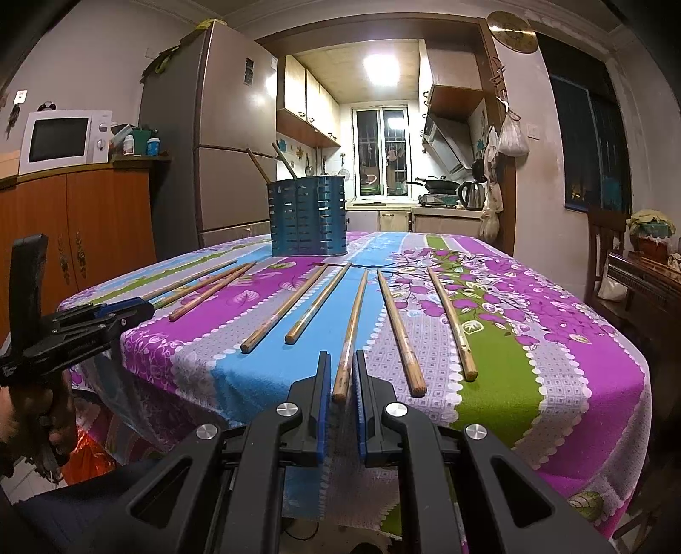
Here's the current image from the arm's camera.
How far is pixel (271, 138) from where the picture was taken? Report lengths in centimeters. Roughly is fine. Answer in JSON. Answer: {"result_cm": 121}
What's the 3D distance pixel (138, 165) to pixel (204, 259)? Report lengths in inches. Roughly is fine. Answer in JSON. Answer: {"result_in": 29}
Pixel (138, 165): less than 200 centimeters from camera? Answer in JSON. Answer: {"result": true}
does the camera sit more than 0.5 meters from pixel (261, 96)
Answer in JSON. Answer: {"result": true}
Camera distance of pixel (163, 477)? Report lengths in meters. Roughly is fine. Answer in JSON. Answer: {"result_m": 0.04}
